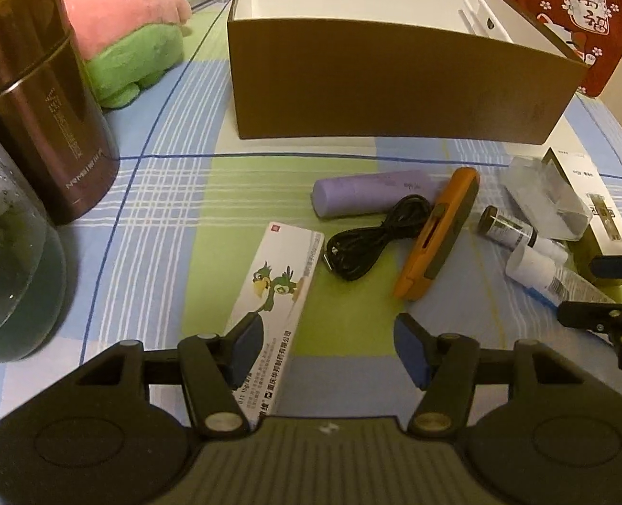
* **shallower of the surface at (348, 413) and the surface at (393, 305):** The surface at (348, 413)
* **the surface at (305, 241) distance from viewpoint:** 0.225 metres
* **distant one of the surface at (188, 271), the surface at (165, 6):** The surface at (165, 6)
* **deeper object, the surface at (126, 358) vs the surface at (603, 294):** The surface at (603, 294)
